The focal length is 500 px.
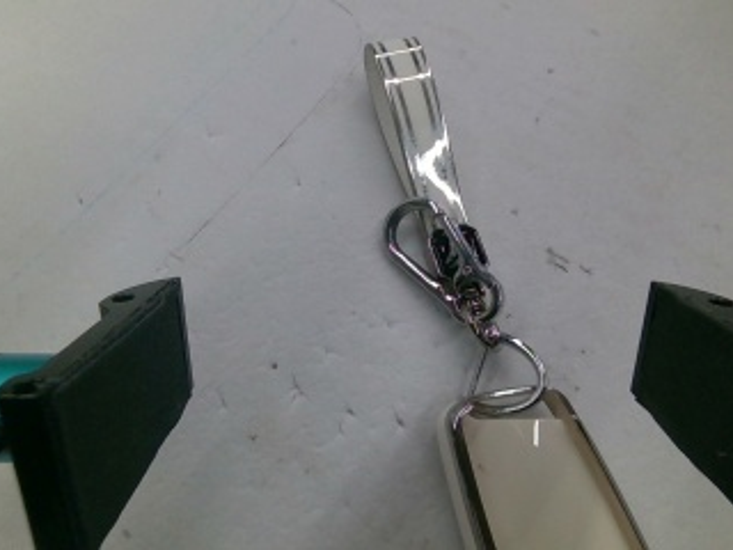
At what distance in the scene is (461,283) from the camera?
0.475ft

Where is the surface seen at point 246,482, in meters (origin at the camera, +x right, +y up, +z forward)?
(-0.032, -0.055, 0.130)

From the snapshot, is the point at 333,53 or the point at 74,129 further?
the point at 333,53

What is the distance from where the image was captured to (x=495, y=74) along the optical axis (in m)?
0.194

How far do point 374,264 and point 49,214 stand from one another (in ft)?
0.347

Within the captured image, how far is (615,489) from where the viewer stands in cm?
12.3

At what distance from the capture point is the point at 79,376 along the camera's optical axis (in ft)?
0.199

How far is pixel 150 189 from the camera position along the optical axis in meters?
0.164

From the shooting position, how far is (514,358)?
14.8 centimetres

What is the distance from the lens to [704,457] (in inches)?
3.22

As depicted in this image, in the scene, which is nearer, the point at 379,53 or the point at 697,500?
the point at 697,500

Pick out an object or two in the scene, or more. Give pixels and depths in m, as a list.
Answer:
- key fob (534, 482): 0.122 m

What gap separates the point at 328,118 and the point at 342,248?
53mm

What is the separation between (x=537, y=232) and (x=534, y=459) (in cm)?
7.5

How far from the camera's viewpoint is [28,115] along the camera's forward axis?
0.173 m

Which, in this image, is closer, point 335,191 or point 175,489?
point 175,489

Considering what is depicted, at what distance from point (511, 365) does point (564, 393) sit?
1.7 centimetres

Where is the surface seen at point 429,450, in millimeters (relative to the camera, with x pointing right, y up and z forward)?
(17, -48, 137)
